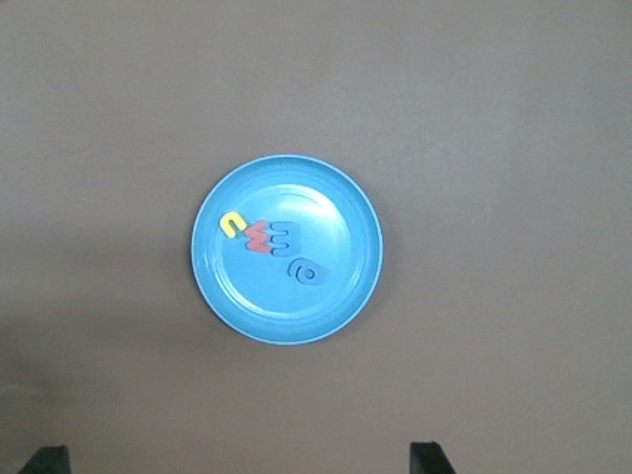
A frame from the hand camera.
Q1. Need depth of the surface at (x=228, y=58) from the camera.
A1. Around 59.5 cm.

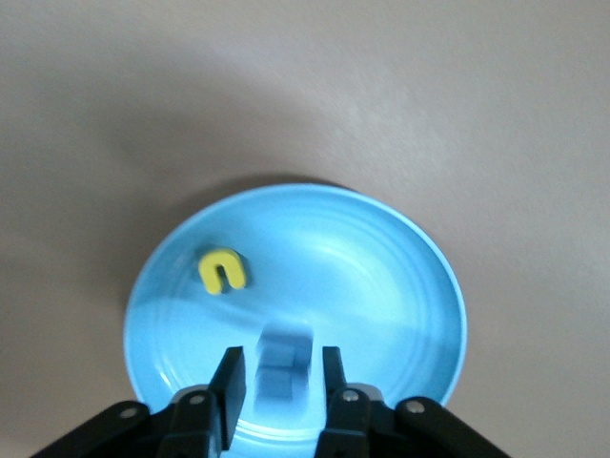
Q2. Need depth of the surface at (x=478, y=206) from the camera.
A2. Around 22.0 cm.

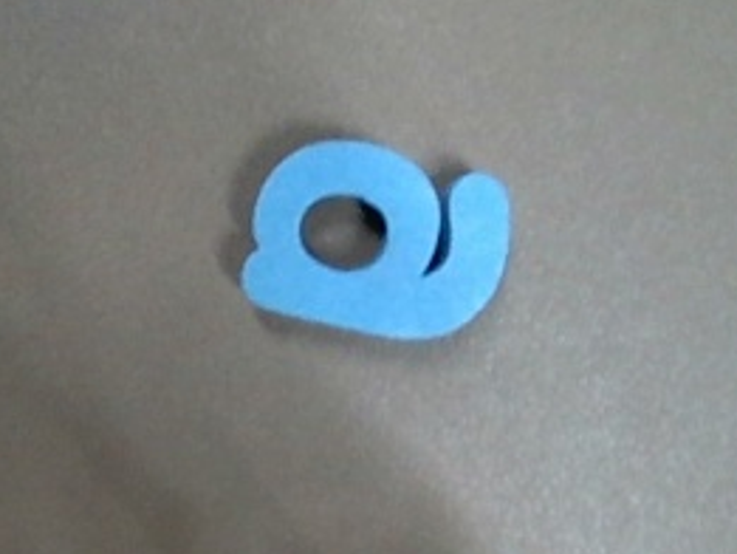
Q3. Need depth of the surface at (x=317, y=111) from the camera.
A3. Around 15.1 cm.

